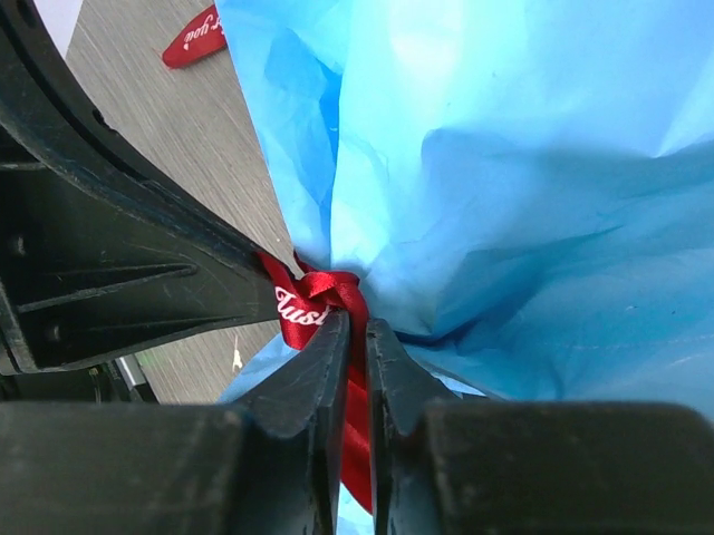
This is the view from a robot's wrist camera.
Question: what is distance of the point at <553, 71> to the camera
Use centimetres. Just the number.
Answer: 7.6

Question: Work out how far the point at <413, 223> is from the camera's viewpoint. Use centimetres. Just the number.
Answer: 10.9

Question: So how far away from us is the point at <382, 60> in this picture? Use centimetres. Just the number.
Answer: 9.1

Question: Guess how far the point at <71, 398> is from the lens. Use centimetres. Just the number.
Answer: 35.9

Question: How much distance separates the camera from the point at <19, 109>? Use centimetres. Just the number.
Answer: 11.2

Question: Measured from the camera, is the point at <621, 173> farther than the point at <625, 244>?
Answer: No.

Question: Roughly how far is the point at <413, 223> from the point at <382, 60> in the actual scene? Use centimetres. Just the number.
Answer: 3.5

